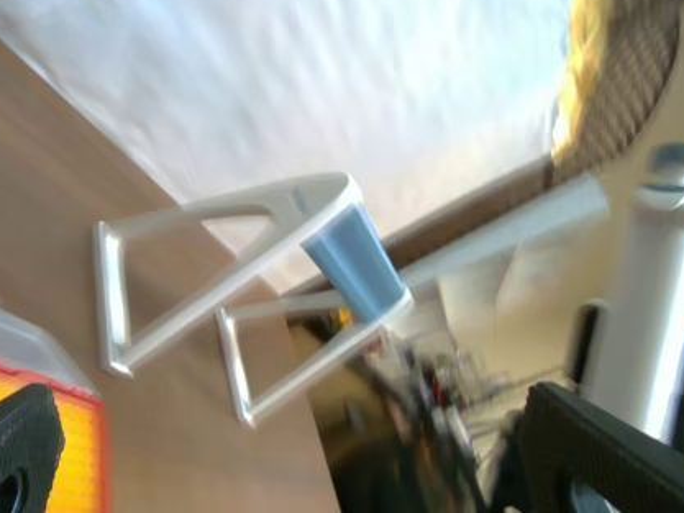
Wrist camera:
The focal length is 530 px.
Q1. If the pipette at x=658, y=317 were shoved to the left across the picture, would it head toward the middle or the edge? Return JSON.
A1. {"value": "the middle"}

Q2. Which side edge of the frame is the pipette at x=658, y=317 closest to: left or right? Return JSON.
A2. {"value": "right"}

